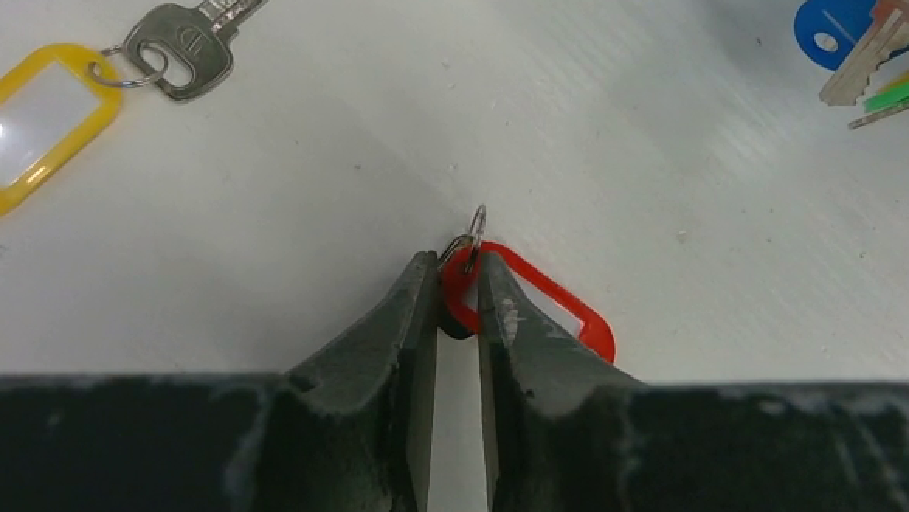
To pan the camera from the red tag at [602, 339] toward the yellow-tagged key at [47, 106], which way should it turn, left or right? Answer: left
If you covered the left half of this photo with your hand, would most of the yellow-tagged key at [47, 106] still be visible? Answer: no
